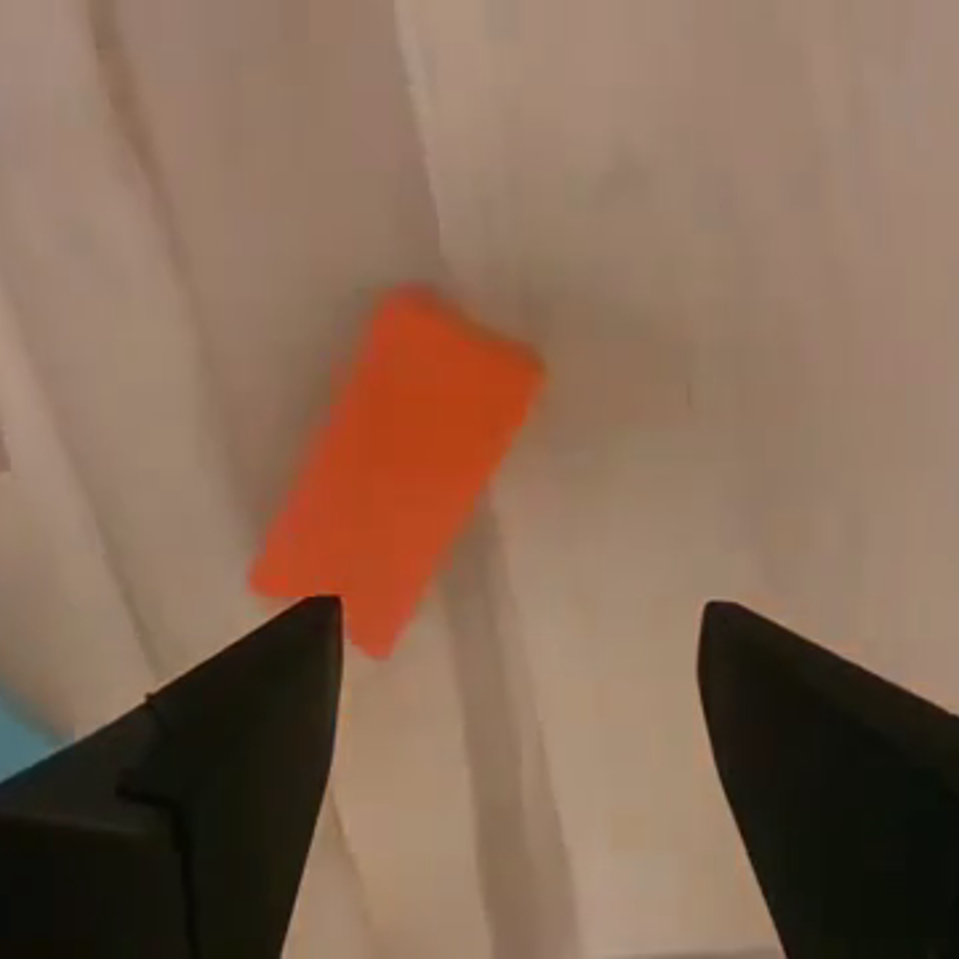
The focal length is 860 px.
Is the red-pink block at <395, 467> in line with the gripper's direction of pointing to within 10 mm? no
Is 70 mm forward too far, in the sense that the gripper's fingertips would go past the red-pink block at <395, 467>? yes
